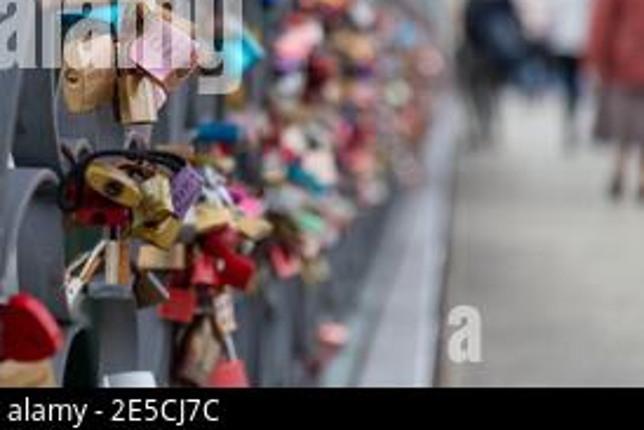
The real width of the pink padlock at column 165, row 52 is roughly 0.1 feet.
